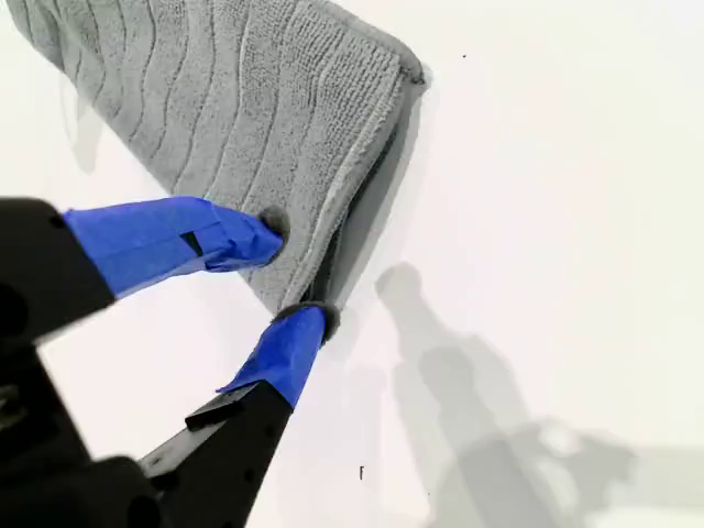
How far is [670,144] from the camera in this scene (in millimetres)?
124

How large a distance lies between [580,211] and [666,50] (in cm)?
4.4

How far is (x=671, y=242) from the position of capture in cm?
12.5

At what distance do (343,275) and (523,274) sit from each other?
67 mm

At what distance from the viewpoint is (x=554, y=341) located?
0.146 meters

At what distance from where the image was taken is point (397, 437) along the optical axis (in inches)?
6.87

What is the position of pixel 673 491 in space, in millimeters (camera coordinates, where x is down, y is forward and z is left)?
(58, 126, -81)

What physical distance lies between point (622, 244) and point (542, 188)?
1.05 inches

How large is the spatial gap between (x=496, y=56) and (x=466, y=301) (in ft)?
0.250

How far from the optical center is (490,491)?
155 mm

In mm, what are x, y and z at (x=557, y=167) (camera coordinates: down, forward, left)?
(-27, 143, -57)

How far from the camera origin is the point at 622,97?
130 mm

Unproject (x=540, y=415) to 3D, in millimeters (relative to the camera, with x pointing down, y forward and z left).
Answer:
(45, 149, -55)

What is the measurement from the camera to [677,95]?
0.122 metres

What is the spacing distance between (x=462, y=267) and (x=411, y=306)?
0.023m

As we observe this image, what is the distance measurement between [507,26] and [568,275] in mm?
76

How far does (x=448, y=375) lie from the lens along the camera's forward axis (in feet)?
0.537

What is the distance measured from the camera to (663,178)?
125 mm

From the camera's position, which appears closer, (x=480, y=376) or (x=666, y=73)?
(x=666, y=73)

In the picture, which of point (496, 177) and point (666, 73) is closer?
point (666, 73)

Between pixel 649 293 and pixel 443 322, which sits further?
pixel 443 322
